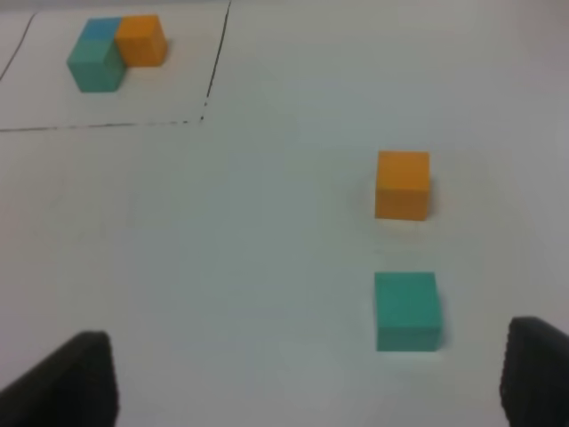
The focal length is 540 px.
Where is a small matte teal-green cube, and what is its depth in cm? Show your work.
Pixel: (406, 310)
Opposite edges: (408, 272), (408, 350)
Span in the image = 350 - 272 = 78 px
True span ≈ 5.2 cm
Distance = focal length * true span / span in the image = 540 * 5.2 / 78 = 36.0 cm
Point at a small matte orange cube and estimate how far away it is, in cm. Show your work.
Pixel: (402, 184)
Opposite edges: (402, 219), (404, 151)
Span in the image = sqrt((404 - 402)^2 + (219 - 151)^2) = 68 px
True span ≈ 5.4 cm
Distance = focal length * true span / span in the image = 540 * 5.4 / 68 = 42.9 cm
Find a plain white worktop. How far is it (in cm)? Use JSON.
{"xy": [268, 231], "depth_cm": 43.9}
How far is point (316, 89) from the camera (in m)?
0.552
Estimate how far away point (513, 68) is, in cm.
55.2
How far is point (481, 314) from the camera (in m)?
0.381
